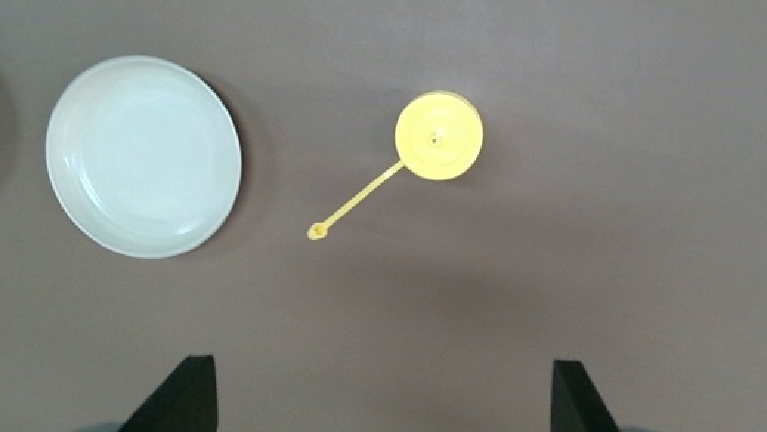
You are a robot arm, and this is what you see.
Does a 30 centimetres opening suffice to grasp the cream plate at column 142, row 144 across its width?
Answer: Yes.
